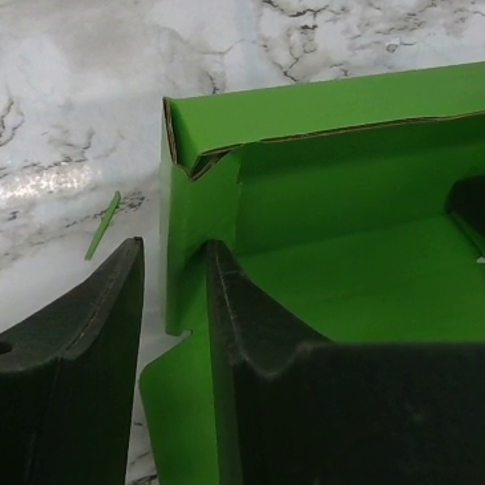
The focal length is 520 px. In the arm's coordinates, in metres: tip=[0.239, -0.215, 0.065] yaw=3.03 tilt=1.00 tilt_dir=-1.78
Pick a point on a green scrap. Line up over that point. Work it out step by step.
Green scrap: pixel (117, 195)
Where the gripper would land: (174, 254)
Error right in the picture ≈ -0.015 m
Error up in the picture ≈ 0.021 m
Picture right, in the arm's axes = (cos(yaw), sin(yaw)) = (cos(3.03), sin(3.03)) = (-0.994, 0.111)
Picture up, in the arm's axes = (-sin(yaw), cos(yaw)) = (-0.111, -0.994)
Move = error right × picture right + error up × picture up = -0.015 × (-0.994, 0.111) + 0.021 × (-0.111, -0.994) = (0.013, -0.023) m
New position = tip + move = (0.239, -0.215) + (0.013, -0.023) = (0.252, -0.238) m
Length of the move = √(0.013² + (-0.023)²) = 0.026 m
Already lined up (within 0.02 m)? 0.026 ≥ 0.02, so no
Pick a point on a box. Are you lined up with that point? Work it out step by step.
Box: pixel (323, 181)
Where the gripper would land: (174, 254)
Error right in the picture ≈ 0.049 m
Error up in the picture ≈ 0.023 m
Picture right, in the arm's axes = (cos(yaw), sin(yaw)) = (cos(3.03), sin(3.03)) = (-0.994, 0.111)
Picture up, in the arm's axes = (-sin(yaw), cos(yaw)) = (-0.111, -0.994)
Move = error right × picture right + error up × picture up = 0.049 × (-0.994, 0.111) + 0.023 × (-0.111, -0.994) = (-0.051, -0.017) m
New position = tip + move = (0.239, -0.215) + (-0.051, -0.017) = (0.188, -0.232) m
Length of the move = √((-0.051)² + (-0.017)²) = 0.054 m
Lined up (within 0.02 m)? 0.054 ≥ 0.02, so no
